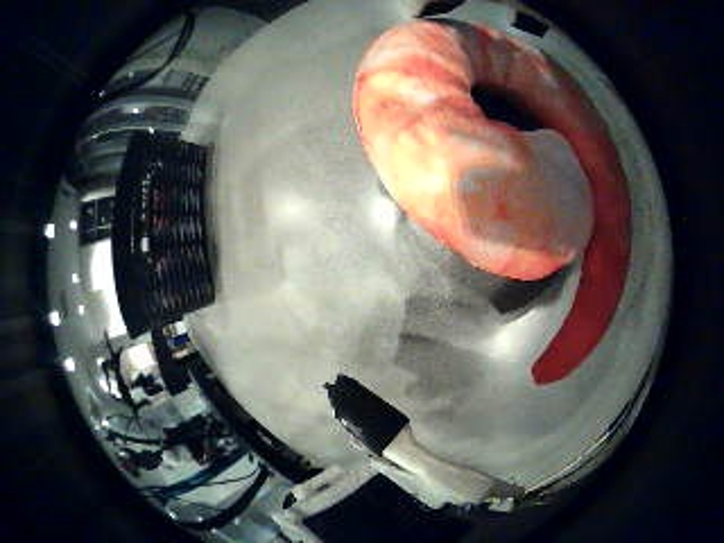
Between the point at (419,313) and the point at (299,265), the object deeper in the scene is the point at (299,265).
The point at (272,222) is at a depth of 12.0 cm.
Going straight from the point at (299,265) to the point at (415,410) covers 13.3 cm.
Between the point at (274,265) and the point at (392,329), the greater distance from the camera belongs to the point at (274,265).
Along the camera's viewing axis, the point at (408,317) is 8.8 cm out.
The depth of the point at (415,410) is 9.5 cm.
